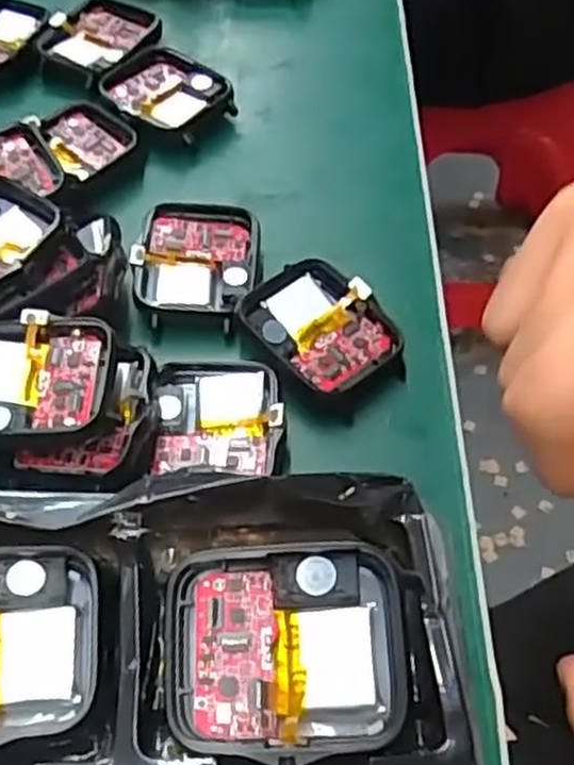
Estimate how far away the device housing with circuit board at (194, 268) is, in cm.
24.2
